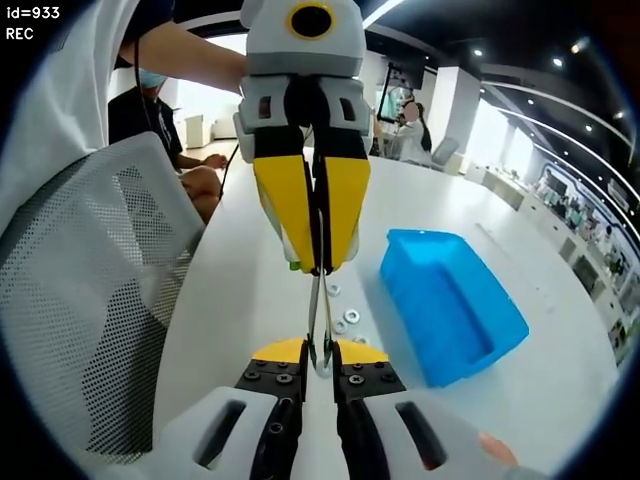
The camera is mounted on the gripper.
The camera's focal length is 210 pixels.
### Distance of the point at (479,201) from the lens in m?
0.606

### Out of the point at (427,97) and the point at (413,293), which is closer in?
point at (413,293)

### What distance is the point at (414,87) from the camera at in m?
1.293

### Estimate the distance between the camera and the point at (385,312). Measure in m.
0.197

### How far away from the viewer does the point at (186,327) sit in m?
0.147

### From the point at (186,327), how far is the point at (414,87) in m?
2.021

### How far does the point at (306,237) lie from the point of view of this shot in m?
0.077

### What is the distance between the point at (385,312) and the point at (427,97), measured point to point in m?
4.665

